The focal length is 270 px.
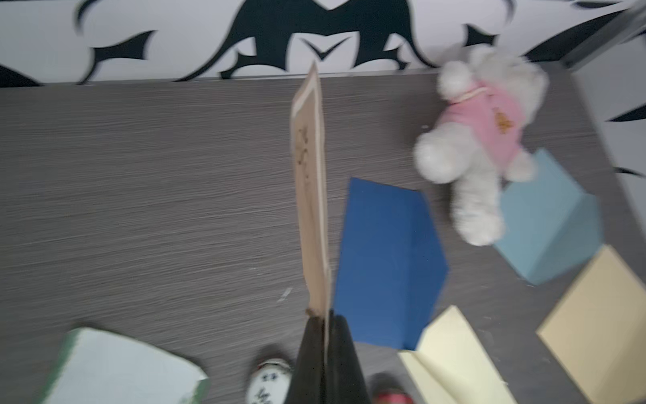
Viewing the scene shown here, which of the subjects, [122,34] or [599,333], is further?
[599,333]

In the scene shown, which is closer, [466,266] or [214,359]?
[214,359]

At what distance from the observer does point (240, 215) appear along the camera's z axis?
0.398 metres

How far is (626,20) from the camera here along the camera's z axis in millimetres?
498

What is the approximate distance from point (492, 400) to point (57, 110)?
73.8 centimetres

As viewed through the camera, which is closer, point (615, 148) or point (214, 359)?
point (214, 359)

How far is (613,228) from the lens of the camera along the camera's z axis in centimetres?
50.6

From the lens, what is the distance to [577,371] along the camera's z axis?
0.432m

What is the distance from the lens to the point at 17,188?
35.5 cm

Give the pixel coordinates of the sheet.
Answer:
(311, 198)

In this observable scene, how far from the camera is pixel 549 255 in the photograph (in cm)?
46.7

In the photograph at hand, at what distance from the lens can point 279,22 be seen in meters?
0.382

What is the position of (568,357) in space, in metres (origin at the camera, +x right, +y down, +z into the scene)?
(0.378, 0.223, 0.434)

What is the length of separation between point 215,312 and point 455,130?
39.8 centimetres

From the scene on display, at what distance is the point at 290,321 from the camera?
378mm

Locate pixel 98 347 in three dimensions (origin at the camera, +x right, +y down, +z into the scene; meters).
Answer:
(-0.268, 0.162, 0.334)

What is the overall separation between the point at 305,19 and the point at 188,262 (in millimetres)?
368

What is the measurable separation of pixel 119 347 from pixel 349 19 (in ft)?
1.708
